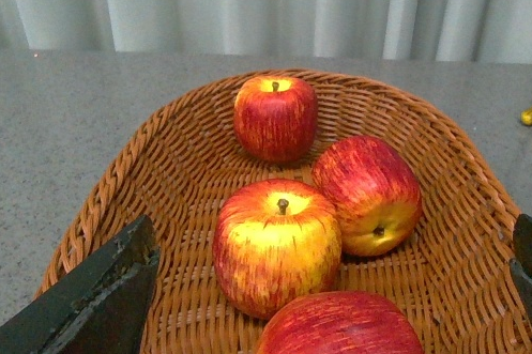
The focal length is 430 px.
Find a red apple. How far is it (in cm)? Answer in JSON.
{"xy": [345, 336], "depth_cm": 15.6}
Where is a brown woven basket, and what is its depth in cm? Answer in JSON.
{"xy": [183, 163], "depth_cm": 33.3}
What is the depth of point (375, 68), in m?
0.61
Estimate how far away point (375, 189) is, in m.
0.25
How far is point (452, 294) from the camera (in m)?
0.24
